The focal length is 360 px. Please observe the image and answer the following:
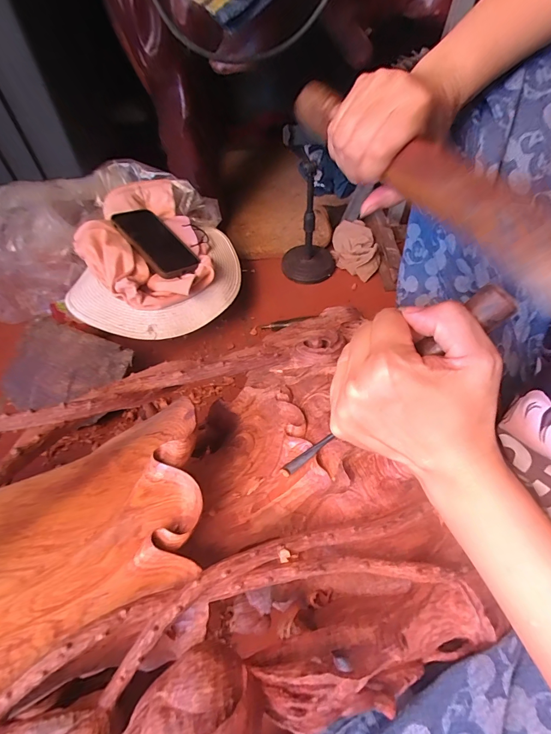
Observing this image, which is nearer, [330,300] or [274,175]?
[330,300]

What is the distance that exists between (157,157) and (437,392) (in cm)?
126.7

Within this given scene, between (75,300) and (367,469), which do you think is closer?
(367,469)

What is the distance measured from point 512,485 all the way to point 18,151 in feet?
3.02

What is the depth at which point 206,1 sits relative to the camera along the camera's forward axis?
38.6 centimetres

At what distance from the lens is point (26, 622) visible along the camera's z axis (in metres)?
0.20

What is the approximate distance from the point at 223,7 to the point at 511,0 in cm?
28.0

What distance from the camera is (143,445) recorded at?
0.28 meters

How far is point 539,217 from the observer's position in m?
0.32

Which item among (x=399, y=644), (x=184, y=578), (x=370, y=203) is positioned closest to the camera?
(x=399, y=644)

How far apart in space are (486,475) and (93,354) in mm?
520

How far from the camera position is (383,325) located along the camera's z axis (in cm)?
20.9

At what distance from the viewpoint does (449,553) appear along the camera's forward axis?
9.95 inches

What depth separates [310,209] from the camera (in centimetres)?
65.6

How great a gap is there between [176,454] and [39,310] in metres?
0.57

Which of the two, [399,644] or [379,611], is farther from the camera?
[379,611]

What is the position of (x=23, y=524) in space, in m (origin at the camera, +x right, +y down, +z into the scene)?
(-0.154, 0.096, 0.219)

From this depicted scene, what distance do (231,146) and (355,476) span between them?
1.12m

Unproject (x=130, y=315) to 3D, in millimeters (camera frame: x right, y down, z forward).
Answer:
(-229, -81, 568)

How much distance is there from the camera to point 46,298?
65.8 centimetres

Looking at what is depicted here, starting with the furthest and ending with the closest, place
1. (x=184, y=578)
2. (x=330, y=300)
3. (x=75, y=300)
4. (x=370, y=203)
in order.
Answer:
(x=330, y=300), (x=75, y=300), (x=370, y=203), (x=184, y=578)

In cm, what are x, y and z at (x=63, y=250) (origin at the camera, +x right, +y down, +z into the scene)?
(-37.6, -20.7, 63.6)

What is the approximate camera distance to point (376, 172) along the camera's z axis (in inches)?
9.94
